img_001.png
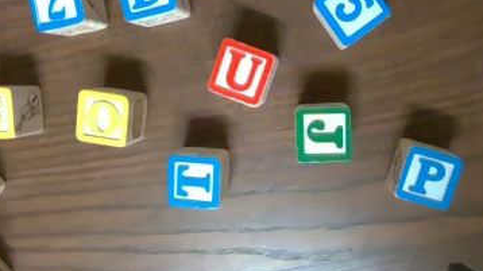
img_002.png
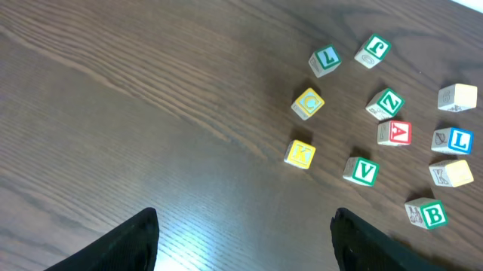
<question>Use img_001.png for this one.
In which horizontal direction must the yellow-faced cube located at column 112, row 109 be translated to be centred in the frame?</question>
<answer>Right</answer>
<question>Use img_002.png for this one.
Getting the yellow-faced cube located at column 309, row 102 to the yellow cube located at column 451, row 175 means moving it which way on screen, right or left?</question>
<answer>Right</answer>
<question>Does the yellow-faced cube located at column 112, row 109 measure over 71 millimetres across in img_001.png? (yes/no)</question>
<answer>No</answer>
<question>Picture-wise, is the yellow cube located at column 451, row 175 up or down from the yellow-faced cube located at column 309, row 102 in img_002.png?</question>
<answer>Down</answer>
